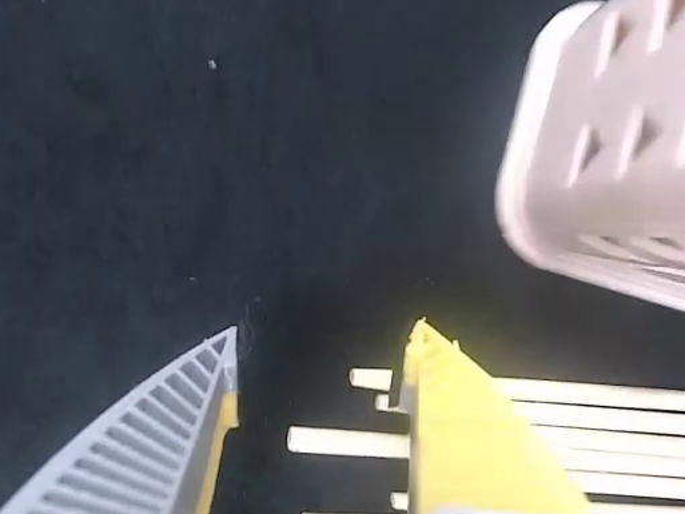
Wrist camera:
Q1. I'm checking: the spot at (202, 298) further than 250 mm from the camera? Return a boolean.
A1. False

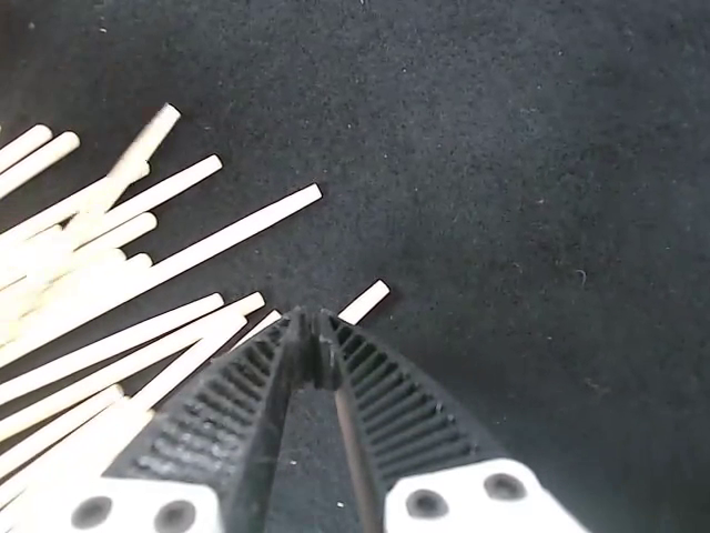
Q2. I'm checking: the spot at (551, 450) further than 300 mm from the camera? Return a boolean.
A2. False

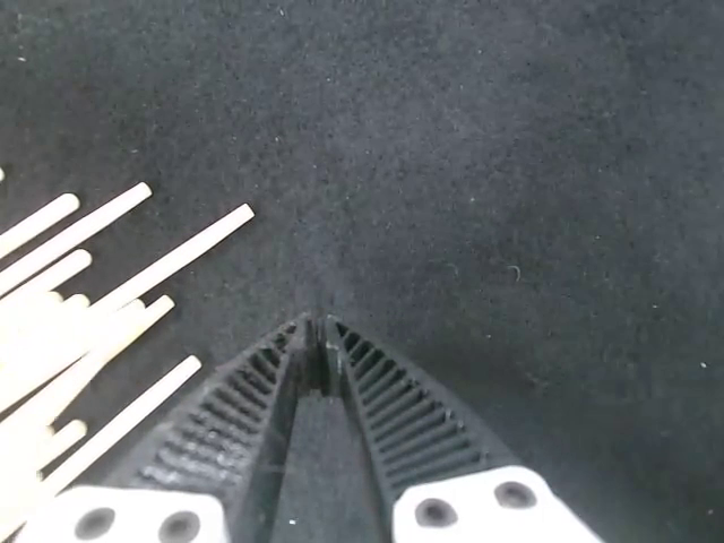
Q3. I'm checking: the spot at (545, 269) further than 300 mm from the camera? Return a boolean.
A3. False

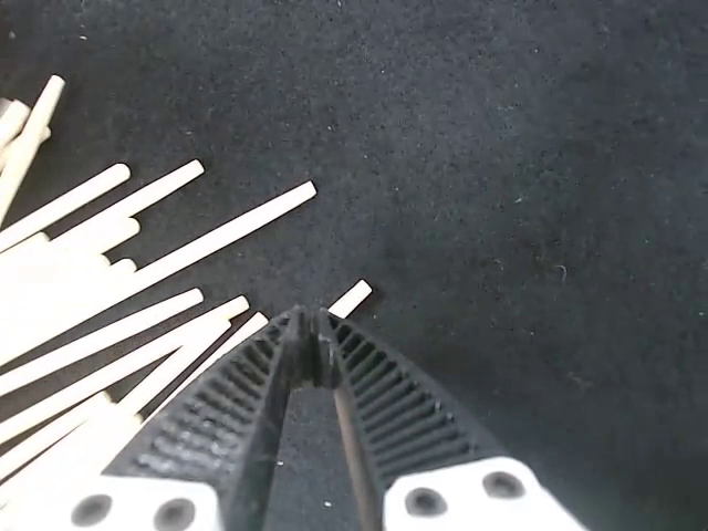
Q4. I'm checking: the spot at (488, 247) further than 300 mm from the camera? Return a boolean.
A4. False

